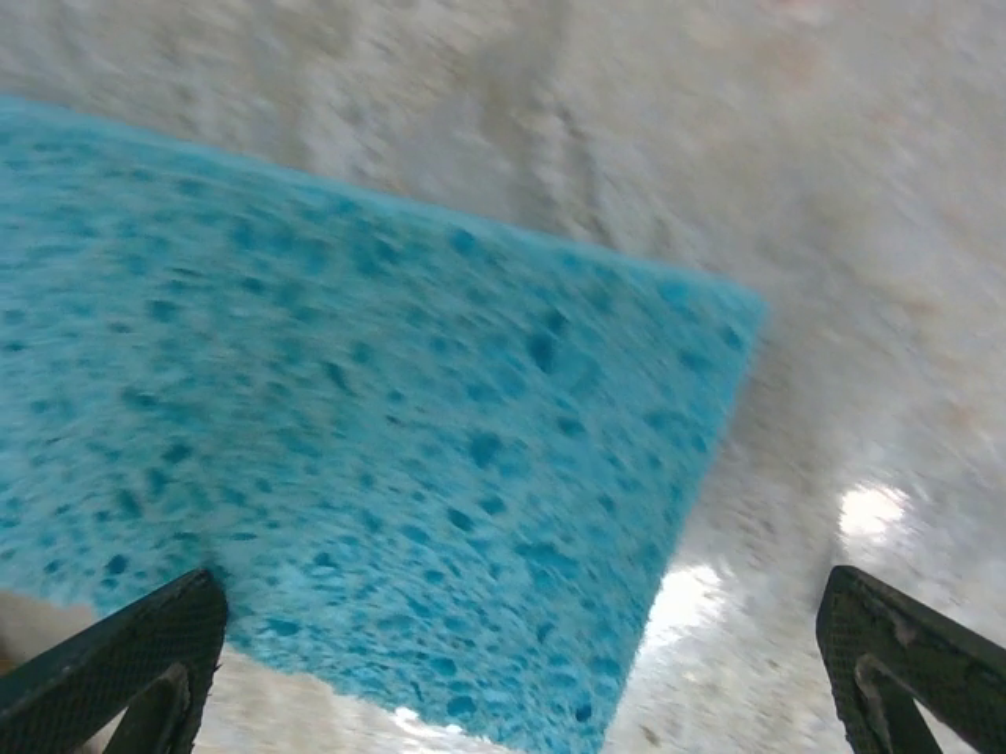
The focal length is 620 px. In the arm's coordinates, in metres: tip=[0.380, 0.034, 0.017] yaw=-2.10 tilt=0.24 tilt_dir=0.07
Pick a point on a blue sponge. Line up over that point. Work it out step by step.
Blue sponge: pixel (428, 424)
Where the gripper would land: (522, 602)
Gap right in the picture ≈ -0.013 m
Gap up in the picture ≈ 0.028 m
Picture right, in the arm's axes = (cos(yaw), sin(yaw)) = (cos(-2.10), sin(-2.10)) = (-0.505, -0.863)
Picture up, in the arm's axes = (-sin(yaw), cos(yaw)) = (0.863, -0.505)
Move = gap right × picture right + gap up × picture up = -0.013 × (-0.505, -0.863) + 0.028 × (0.863, -0.505) = (0.031, -0.003) m
New position = tip + move = (0.380, 0.034) + (0.031, -0.003) = (0.411, 0.031) m
Length of the move = √(0.031² + (-0.003)²) = 0.031 m
Lined up to begin with (within 0.02 m)? 0.031 ≥ 0.02, so no
